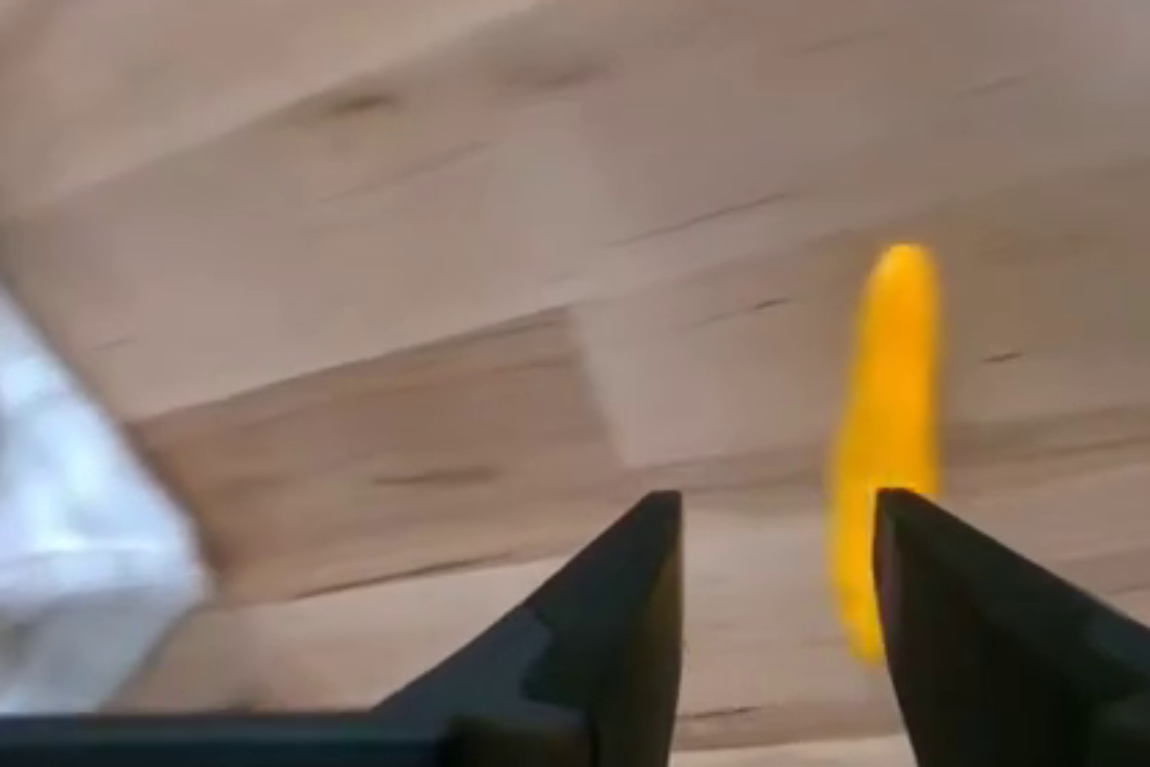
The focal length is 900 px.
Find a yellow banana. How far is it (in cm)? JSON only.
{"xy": [883, 439], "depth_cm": 13.2}
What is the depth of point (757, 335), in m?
0.142
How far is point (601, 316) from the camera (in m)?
0.147
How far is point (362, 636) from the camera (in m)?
0.183
